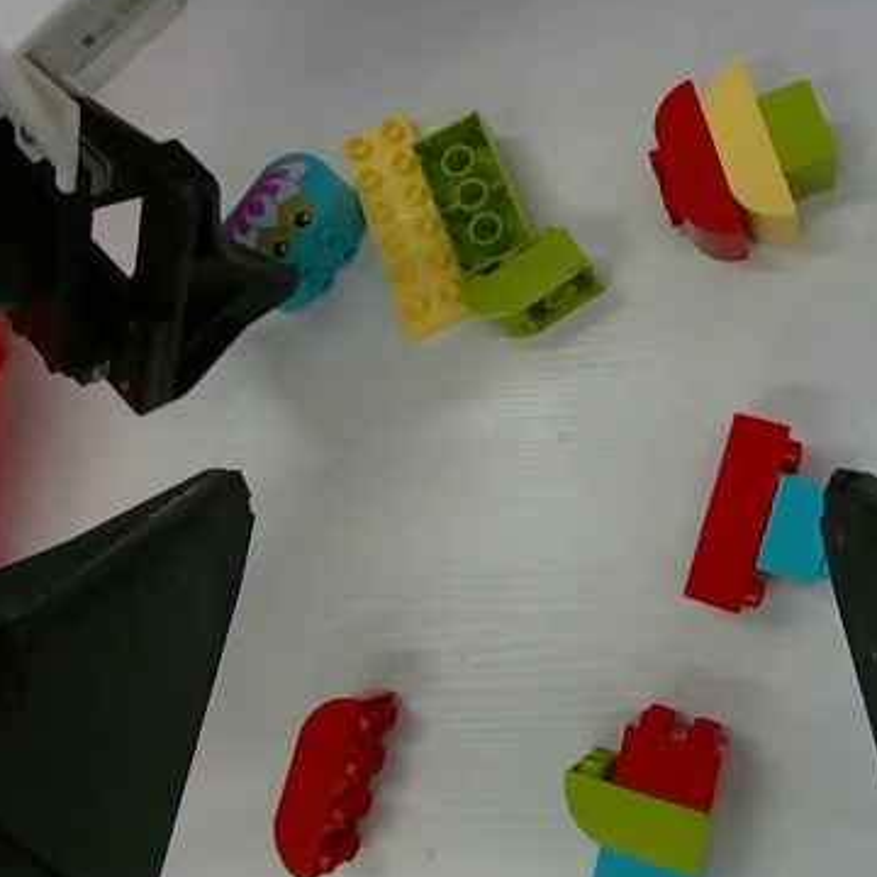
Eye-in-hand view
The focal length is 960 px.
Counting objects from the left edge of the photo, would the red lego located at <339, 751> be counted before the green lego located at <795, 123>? Yes.
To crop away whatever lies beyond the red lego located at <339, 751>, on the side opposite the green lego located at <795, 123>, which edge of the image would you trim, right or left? Left.
